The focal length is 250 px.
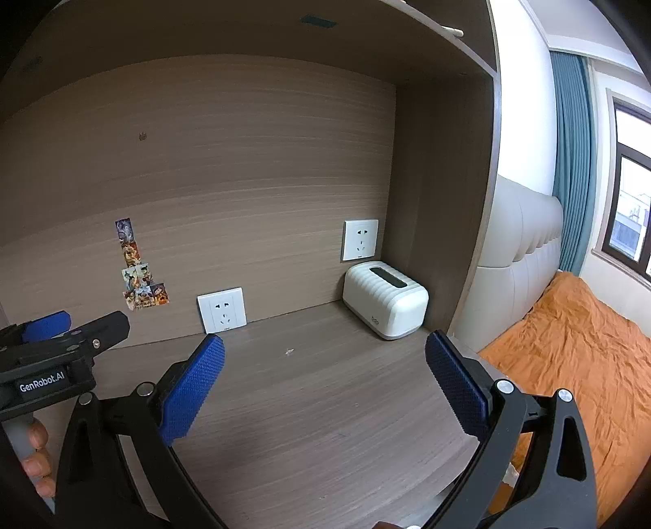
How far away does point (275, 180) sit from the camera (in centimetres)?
39.2

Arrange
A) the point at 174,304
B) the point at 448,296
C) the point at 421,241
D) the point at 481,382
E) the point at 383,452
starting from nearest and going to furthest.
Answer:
the point at 481,382, the point at 383,452, the point at 174,304, the point at 448,296, the point at 421,241

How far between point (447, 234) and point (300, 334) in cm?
33.0

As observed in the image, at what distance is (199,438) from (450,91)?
2.191ft

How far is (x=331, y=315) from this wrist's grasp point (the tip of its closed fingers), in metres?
0.40

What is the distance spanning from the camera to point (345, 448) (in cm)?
25.8

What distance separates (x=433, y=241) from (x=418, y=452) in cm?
36.1

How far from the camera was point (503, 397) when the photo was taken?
0.190 feet

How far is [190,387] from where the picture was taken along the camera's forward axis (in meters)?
0.08

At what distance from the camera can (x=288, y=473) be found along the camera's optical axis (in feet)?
0.72

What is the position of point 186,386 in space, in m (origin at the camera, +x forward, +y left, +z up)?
(0.074, 0.051, -0.044)

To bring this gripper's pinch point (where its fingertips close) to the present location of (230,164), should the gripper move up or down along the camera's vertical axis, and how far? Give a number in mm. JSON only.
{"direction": "up", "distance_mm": 197}

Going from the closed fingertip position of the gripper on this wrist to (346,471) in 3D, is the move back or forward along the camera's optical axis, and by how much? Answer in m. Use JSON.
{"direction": "forward", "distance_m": 0.097}

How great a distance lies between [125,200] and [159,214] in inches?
2.56

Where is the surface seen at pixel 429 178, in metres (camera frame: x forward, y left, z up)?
(0.418, -0.195, 0.167)

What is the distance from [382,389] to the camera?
1.150 ft

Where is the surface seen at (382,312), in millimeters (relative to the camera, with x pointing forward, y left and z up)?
(441, -104, -82)

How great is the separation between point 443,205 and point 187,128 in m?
0.44

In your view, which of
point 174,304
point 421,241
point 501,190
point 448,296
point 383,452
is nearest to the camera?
point 383,452

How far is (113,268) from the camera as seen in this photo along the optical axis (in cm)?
30.2

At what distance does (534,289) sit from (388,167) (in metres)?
0.99

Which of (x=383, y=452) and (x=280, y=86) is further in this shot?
(x=280, y=86)

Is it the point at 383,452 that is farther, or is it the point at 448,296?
the point at 448,296

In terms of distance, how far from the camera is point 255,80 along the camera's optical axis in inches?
11.74

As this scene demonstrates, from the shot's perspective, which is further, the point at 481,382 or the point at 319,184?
the point at 319,184

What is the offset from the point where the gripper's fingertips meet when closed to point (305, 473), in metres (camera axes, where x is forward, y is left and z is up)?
(0.092, 0.025, -0.209)

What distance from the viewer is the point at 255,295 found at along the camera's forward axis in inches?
18.28
